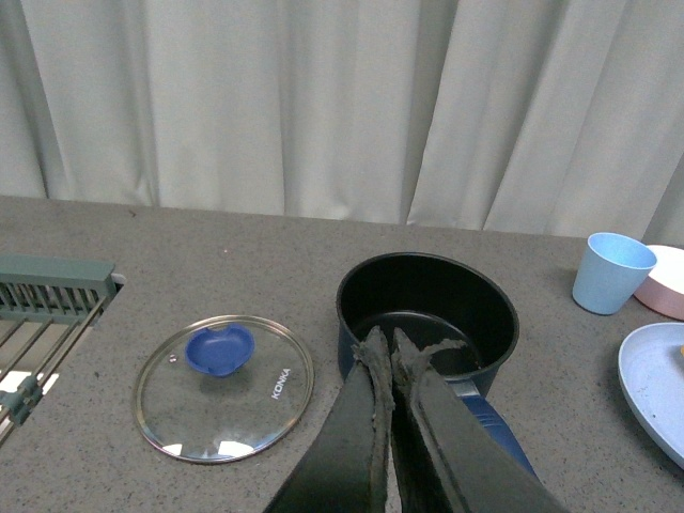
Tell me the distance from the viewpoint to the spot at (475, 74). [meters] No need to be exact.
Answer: It's roughly 0.55 meters from the lens.
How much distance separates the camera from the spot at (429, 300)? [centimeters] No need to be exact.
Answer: Roughly 50 centimeters from the viewpoint.
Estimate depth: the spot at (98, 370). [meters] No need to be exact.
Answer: I'd say 0.43 meters.
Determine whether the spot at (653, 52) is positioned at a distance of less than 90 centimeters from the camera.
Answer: Yes
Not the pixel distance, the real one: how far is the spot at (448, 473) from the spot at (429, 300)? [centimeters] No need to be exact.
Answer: I get 44 centimeters.
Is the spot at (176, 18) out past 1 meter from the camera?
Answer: No
